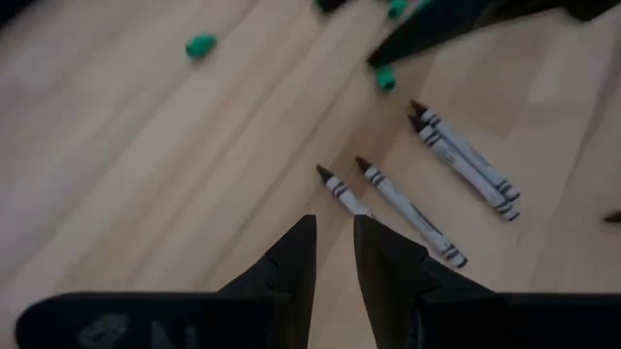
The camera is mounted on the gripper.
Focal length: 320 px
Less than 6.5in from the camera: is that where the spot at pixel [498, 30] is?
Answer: No.
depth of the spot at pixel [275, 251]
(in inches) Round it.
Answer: Roughly 3in.
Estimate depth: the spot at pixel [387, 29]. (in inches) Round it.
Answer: Roughly 9in.
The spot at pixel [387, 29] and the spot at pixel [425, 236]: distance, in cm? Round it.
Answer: Roughly 15cm.
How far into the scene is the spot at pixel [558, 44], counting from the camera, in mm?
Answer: Roughly 239mm.
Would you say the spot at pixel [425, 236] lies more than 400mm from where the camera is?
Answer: No.
